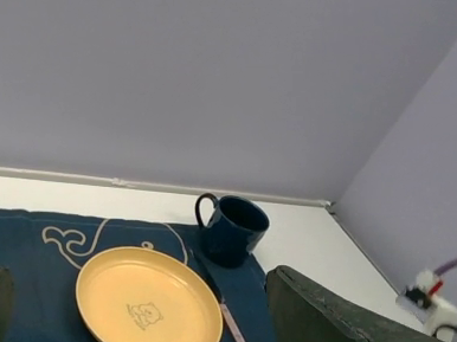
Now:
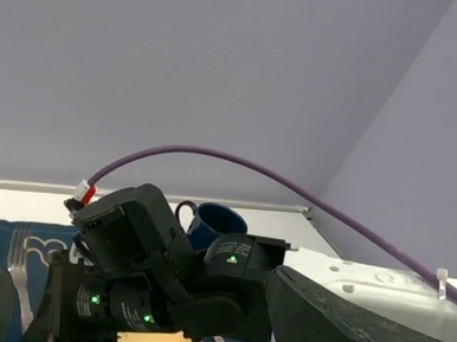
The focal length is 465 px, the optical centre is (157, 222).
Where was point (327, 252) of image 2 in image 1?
[347, 249]
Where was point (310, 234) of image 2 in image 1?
[333, 230]
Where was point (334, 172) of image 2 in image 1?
[359, 166]
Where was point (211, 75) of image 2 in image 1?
[235, 65]
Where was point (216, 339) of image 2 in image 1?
[234, 335]
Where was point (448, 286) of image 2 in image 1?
moved
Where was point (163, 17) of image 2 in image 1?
[188, 4]
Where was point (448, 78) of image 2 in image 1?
out of view
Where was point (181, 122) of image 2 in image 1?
[204, 113]
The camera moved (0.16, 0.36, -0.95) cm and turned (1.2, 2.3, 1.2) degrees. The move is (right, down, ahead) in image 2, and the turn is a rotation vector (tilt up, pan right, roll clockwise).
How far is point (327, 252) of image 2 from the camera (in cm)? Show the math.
Same point in image 1: (347, 249)
Lens distortion: small
With the camera's turn undone = (347, 249) rotated by (-1.2, -2.3, -1.2) degrees = (326, 255)
Disparity in y = 255 - 252 = 3 px, too small to triangulate
Estimated depth ~ 97.0 cm
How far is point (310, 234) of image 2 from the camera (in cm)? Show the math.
Same point in image 1: (333, 230)
Lens distortion: small
With the camera's turn undone = (333, 230) rotated by (-1.2, -2.3, -1.2) degrees = (312, 236)
Disparity in x = 312 - 310 = 2 px, too small to triangulate
Estimated depth ~ 100.8 cm
